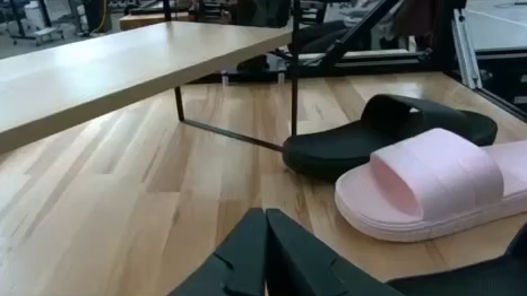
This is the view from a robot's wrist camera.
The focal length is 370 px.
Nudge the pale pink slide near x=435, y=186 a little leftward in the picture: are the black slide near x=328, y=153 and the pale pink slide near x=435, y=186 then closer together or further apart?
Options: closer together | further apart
closer together
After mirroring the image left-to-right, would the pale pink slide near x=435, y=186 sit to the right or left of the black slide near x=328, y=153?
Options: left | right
left
